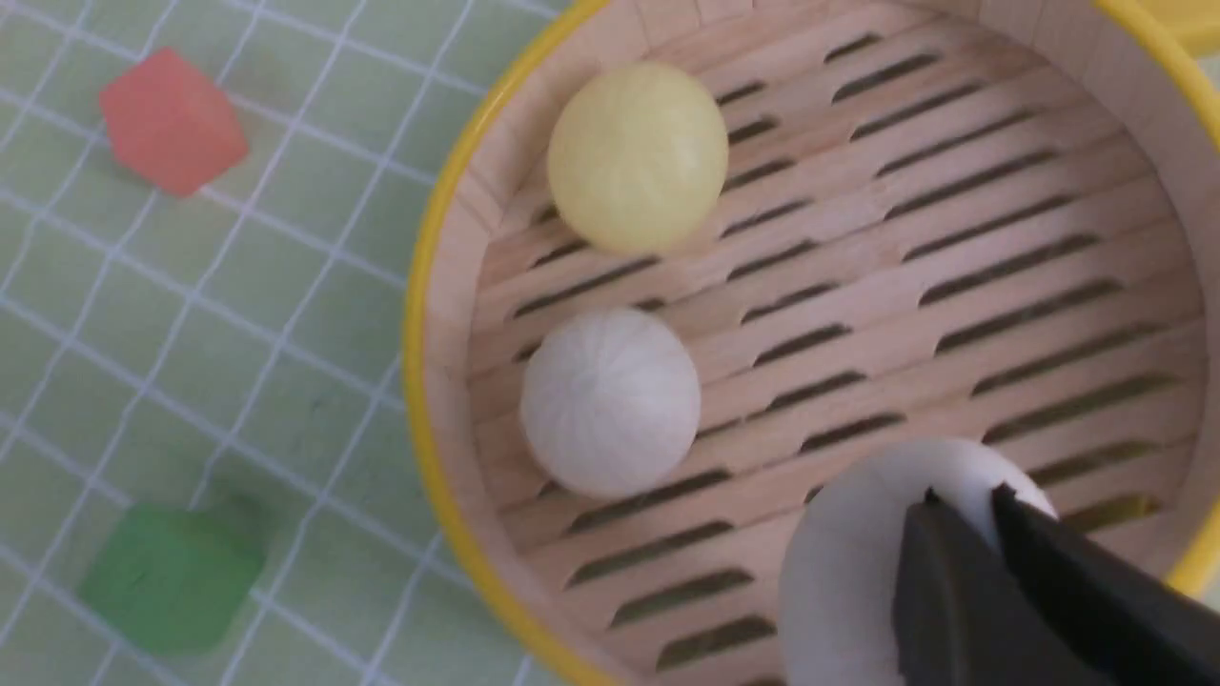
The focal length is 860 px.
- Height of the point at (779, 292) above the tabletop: 0.9 inches
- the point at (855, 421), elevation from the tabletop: 0.8 inches
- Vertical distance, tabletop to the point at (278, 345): 0.0 inches
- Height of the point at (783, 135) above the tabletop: 0.9 inches
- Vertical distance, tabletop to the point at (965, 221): 0.9 inches
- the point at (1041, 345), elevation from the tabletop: 0.9 inches
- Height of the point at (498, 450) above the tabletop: 1.2 inches
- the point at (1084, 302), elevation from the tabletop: 0.8 inches
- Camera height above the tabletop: 11.8 inches
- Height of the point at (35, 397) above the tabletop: 0.0 inches
